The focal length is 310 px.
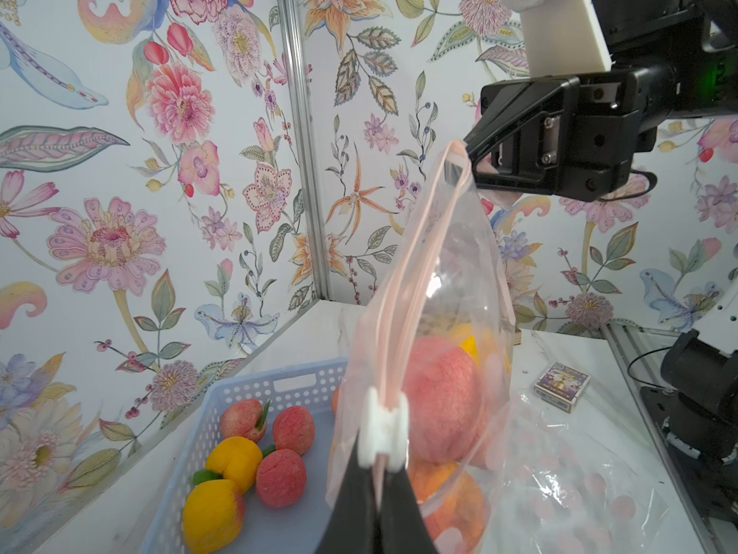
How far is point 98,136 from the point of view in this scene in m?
0.447

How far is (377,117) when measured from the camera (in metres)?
0.747

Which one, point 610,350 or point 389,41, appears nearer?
point 610,350

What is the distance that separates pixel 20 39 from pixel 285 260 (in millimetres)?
552

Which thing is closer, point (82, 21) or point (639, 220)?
point (82, 21)

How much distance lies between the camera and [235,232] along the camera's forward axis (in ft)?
2.239

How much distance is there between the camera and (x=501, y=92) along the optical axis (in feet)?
0.667

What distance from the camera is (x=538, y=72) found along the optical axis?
0.671ft

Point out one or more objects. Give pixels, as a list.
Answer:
- peach (440, 407)
- zip-top bag (472, 268)

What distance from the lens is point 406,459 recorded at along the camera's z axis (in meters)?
0.083

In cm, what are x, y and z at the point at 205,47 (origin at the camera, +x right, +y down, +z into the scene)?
(-30.5, -40.3, 57.9)

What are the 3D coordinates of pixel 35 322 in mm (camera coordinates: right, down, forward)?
(-417, 53, 397)

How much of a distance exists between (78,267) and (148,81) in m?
0.292

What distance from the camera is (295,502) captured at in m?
0.393

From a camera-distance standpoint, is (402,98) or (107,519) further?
(402,98)

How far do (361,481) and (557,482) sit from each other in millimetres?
450

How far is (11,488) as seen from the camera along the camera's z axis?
1.255 ft

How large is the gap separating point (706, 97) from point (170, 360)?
742 mm
